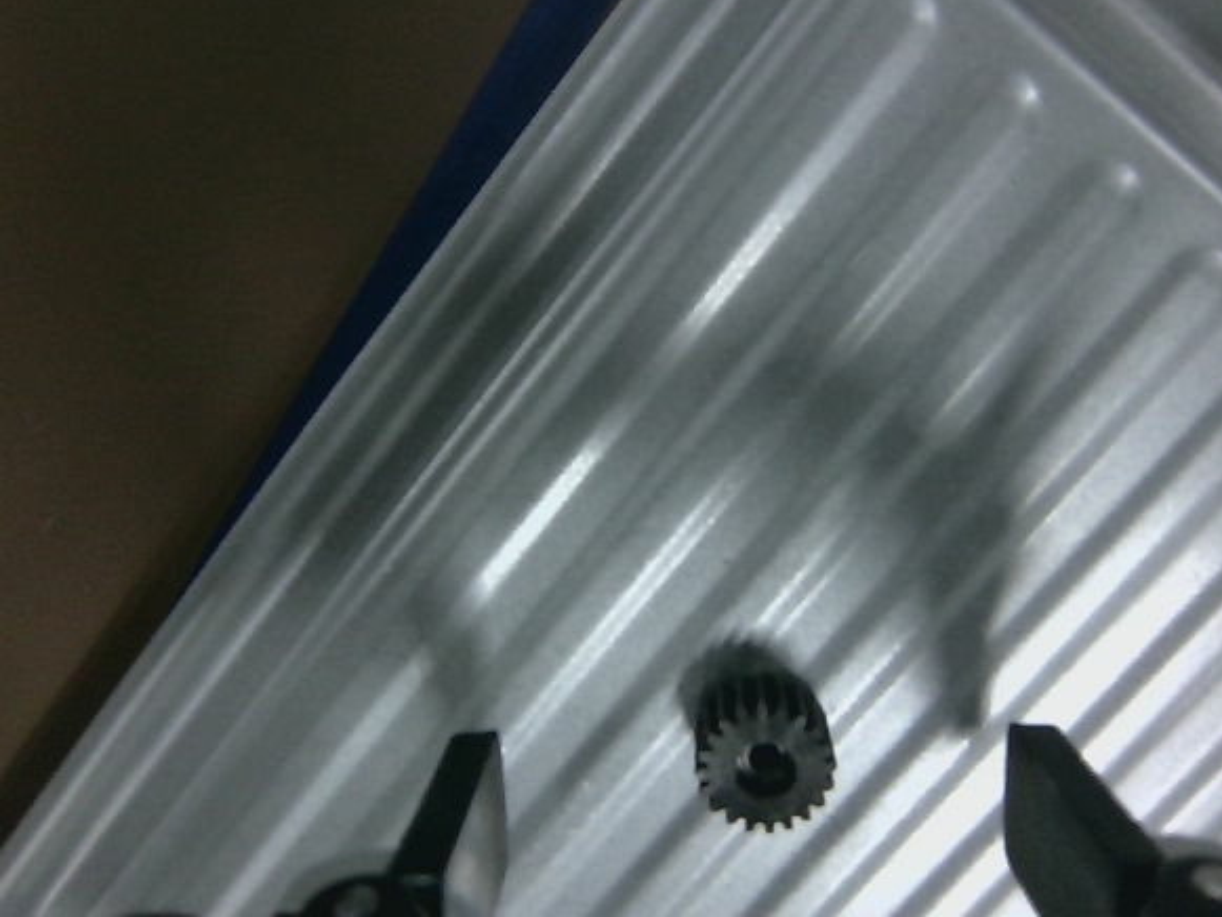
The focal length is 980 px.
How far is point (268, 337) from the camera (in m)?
0.150
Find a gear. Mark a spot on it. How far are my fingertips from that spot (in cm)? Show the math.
Where the fingertips would meet: at (749, 764), depth ~ 16.0 cm
Gear: at (764, 743), depth ~ 15.2 cm
Ahead = object depth - fingertip depth = 15.2 - 16.0 = -0.8 cm
Right of the fingertips ~ 0.2 cm
Down from the fingertips ~ -0.6 cm
Straight-line distance = sqrt(ahead**2 + right**2 + down**2) = sqrt((-0.8)**2 + 0.2**2 + (-0.6)**2) = 1.0 cm
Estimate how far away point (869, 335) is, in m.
0.147
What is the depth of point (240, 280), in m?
0.149
